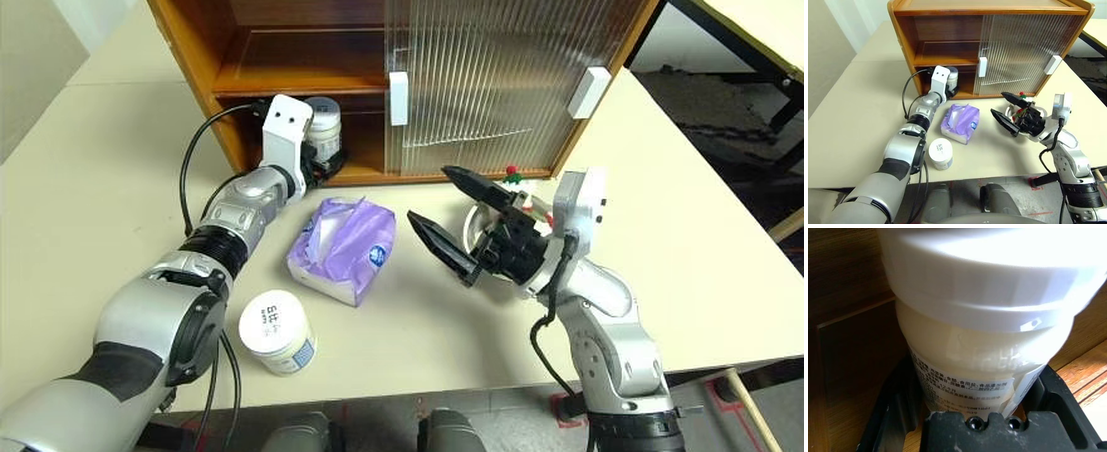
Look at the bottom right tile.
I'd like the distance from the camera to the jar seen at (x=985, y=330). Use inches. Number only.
2.1
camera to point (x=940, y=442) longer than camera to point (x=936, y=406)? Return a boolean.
false
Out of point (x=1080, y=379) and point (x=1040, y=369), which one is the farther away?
point (x=1080, y=379)
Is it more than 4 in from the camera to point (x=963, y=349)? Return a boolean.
false
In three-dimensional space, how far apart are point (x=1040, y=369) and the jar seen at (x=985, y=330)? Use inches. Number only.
1.0
